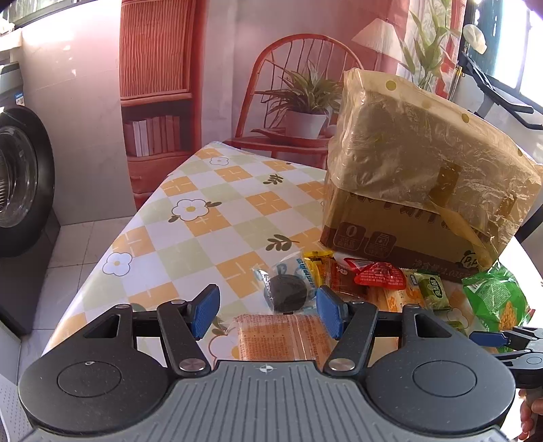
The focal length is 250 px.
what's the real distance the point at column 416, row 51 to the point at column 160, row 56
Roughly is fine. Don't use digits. eighty-six centimetres
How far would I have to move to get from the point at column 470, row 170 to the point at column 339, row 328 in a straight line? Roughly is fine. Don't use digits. twenty-six centimetres
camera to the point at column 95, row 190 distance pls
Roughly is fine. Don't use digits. ninety-four centimetres
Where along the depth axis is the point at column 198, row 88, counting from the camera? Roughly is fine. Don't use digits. fifty-five centimetres
